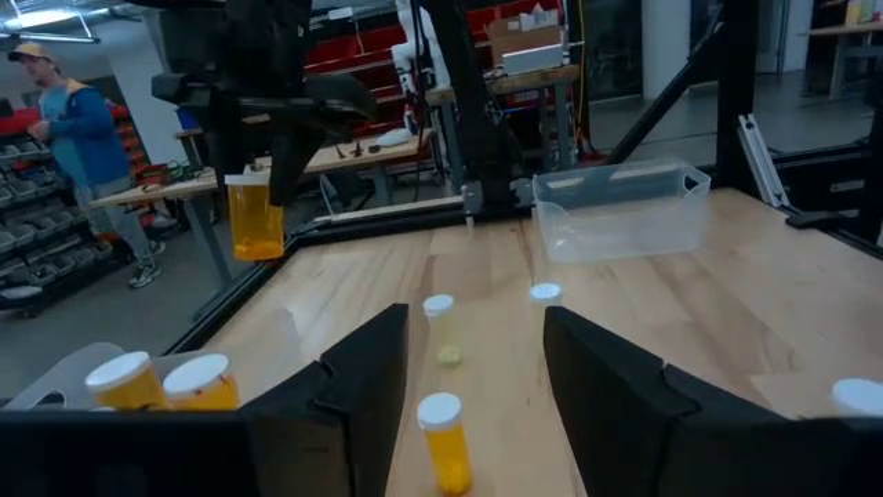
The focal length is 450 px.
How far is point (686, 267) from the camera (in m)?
0.49
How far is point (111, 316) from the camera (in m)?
2.96
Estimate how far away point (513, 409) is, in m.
0.34
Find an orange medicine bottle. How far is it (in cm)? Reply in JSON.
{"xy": [439, 407], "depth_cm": 26.8}
